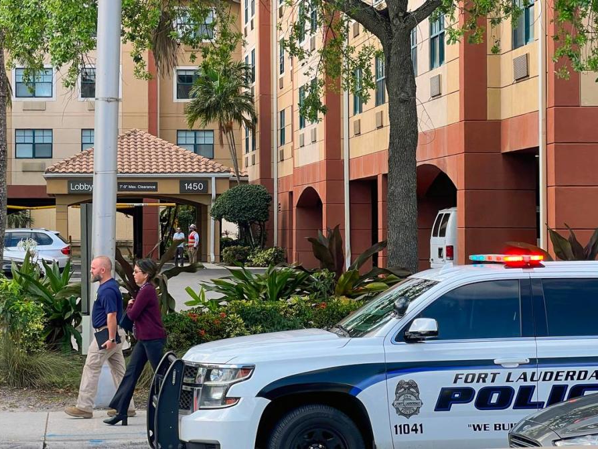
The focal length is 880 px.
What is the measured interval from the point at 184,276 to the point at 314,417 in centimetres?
2613

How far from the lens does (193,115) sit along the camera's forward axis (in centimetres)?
4240

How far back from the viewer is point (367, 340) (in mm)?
6590

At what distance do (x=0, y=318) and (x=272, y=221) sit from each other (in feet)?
94.1

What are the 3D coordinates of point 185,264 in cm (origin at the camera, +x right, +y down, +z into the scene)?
(-549, 193, 4274)

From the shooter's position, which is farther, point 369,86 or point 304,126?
point 304,126

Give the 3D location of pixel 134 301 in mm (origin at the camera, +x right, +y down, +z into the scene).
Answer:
(-1680, 792, 9014)

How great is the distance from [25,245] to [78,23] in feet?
54.2

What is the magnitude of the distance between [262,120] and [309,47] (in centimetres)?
782

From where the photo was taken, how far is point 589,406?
17.4ft

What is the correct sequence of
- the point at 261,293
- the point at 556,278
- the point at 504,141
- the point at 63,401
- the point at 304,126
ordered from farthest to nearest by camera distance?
the point at 304,126 > the point at 504,141 > the point at 261,293 > the point at 63,401 > the point at 556,278

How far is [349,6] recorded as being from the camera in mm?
13345

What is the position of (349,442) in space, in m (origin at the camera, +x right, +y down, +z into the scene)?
(0.37, 1.59, 6.41)

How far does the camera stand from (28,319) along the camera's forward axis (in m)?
11.4

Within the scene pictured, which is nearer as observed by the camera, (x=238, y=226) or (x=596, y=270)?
(x=596, y=270)

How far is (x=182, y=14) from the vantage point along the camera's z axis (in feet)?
50.2

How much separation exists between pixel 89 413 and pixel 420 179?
55.0 feet

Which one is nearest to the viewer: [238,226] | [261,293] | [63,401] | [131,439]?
[131,439]

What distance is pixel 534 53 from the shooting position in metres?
18.2

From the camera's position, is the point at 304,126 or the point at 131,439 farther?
the point at 304,126

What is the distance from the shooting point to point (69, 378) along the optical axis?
433 inches

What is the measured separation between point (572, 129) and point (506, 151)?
2582 mm

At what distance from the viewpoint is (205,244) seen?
135 ft
